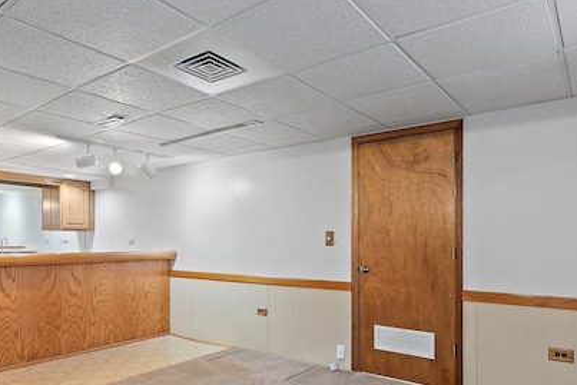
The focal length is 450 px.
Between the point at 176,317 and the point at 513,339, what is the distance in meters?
3.76

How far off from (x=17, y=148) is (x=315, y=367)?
147 inches

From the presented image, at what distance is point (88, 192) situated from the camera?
663 cm

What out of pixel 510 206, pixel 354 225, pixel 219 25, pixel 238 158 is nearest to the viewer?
pixel 219 25

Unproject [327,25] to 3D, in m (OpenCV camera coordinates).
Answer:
(0.17, -0.76, 2.16)

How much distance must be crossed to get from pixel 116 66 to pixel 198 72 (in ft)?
1.50

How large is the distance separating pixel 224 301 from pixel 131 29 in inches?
138

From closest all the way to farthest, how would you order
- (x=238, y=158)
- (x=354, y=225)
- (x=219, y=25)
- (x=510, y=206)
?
(x=219, y=25)
(x=510, y=206)
(x=354, y=225)
(x=238, y=158)

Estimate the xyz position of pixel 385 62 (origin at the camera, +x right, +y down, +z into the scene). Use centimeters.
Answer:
(53, -71, 260)

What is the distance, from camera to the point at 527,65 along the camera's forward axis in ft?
8.73

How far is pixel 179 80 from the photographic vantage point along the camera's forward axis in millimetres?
2815

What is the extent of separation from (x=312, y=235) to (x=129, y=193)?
10.2 feet

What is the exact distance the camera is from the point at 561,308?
3.08 meters

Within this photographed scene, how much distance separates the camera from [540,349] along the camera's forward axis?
3.13m

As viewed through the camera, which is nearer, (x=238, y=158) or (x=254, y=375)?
(x=254, y=375)

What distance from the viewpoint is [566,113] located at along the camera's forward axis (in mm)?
3220

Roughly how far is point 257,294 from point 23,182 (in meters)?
3.72

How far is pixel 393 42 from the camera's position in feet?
7.72

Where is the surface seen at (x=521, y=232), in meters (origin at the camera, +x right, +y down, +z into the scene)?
(1.68, 0.30, 3.32)

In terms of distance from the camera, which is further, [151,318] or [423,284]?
[151,318]

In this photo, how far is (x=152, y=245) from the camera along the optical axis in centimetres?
586

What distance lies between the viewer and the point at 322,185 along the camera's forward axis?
4.37 metres

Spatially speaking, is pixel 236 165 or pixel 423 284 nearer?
pixel 423 284
